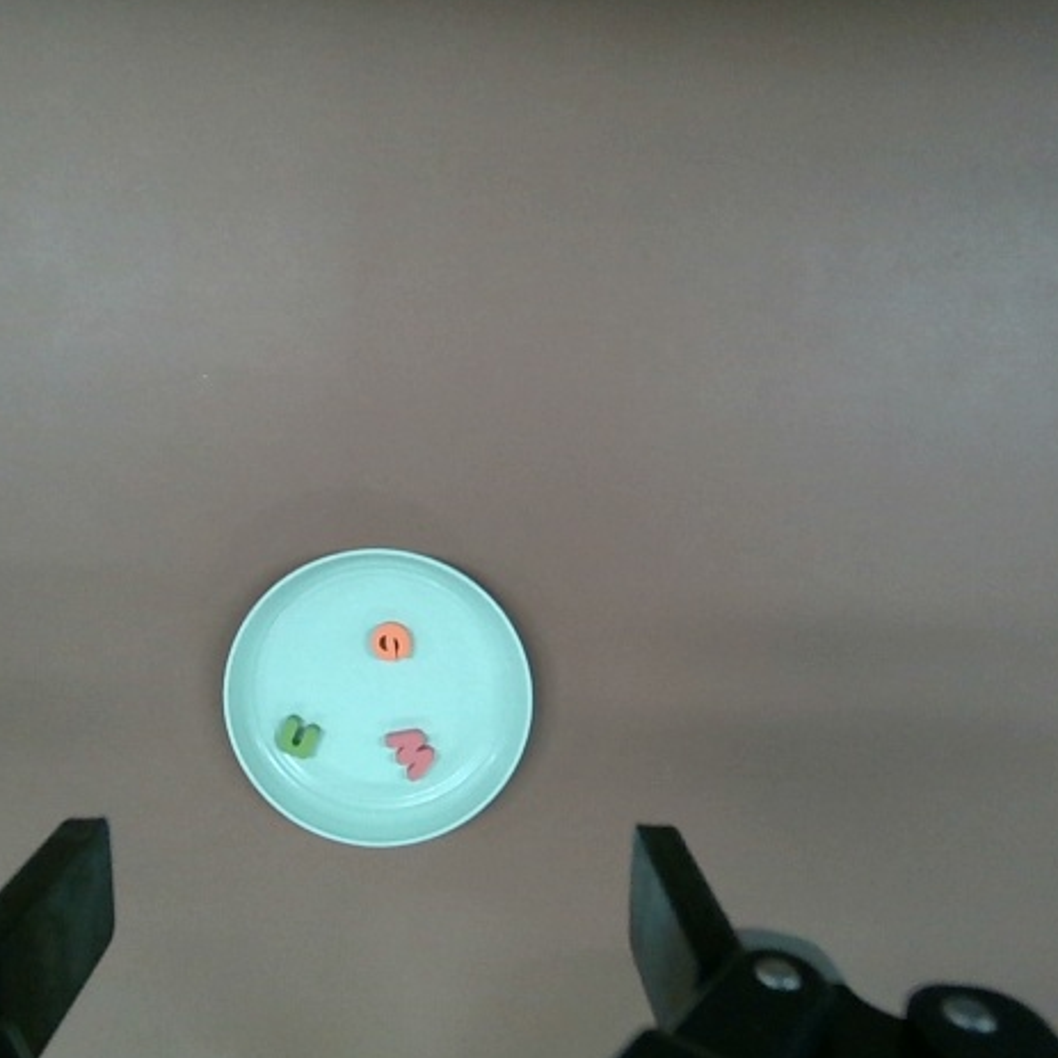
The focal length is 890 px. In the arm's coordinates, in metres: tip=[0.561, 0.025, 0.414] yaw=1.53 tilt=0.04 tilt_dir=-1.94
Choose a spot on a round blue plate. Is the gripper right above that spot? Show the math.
Round blue plate: at (302, 661)
Where the gripper would land: (442, 549)
Error right in the image ≈ -0.092 m
Error up in the image ≈ -0.073 m
Image right, in the arm's axes = (cos(yaw), sin(yaw)) = (cos(1.53), sin(1.53)) = (0.041, 0.999)
Image up, in the arm's axes = (-sin(yaw), cos(yaw)) = (-0.999, 0.041)
Move = error right × image right + error up × image up = -0.092 × (0.041, 0.999) + (-0.073) × (-0.999, 0.041) = (0.069, -0.095) m
Goal = tip + move = (0.561, 0.025) + (0.069, -0.095) = (0.630, -0.070) m
Distance to move = √(0.069² + (-0.095)²) = 0.117 m
Lined up (within 0.02 m)? 0.117 ≥ 0.02, so no
